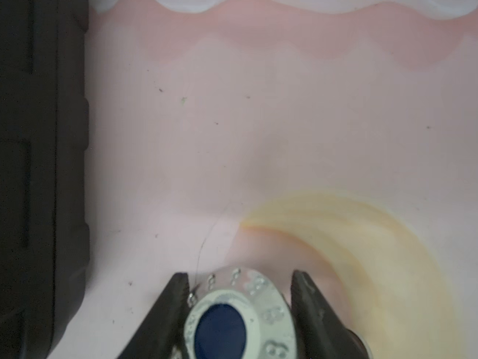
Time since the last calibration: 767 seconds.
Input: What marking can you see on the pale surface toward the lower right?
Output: There is a curved yellow band on it.
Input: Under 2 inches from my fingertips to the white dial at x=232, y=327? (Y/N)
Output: Y
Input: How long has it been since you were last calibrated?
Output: 767 seconds
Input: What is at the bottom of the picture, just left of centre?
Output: A round white and silver object with a dark blue centre
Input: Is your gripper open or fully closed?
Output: It isn't fully closed, as its dark fingers are apart with something between them.
